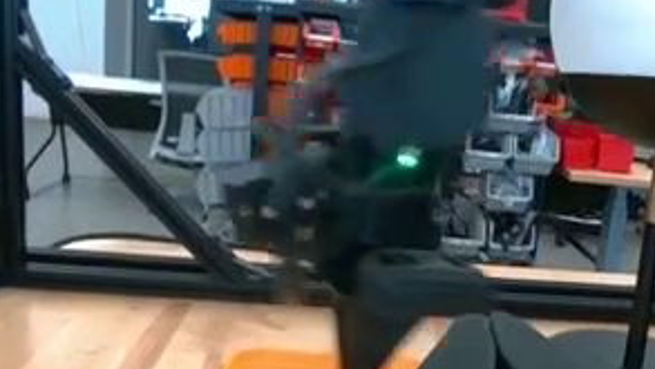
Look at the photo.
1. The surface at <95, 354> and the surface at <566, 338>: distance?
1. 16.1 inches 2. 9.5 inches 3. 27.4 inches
1
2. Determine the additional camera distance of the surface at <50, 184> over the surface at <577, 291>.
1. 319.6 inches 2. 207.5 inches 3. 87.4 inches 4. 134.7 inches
4
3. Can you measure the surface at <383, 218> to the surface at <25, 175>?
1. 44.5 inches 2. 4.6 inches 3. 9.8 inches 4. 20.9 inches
4
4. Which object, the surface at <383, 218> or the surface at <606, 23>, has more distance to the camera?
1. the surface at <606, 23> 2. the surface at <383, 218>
1
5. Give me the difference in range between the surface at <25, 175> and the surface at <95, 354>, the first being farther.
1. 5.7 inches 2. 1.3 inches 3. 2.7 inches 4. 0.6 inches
1
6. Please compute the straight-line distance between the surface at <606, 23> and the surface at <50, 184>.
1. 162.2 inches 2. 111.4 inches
1
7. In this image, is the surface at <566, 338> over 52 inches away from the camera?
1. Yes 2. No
2
